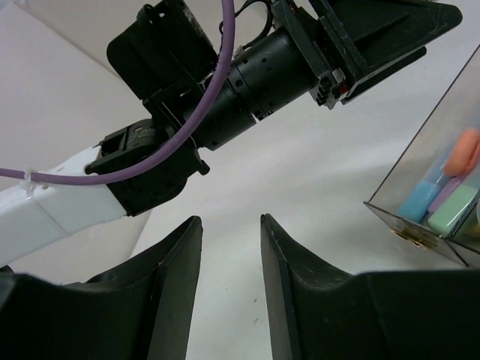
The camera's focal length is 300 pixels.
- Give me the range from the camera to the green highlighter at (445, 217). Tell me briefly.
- Approximately 247 mm.
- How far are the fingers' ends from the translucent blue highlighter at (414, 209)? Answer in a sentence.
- That's about 229 mm.
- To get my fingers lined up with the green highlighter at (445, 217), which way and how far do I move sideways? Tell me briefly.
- Just about 177 mm to the right.
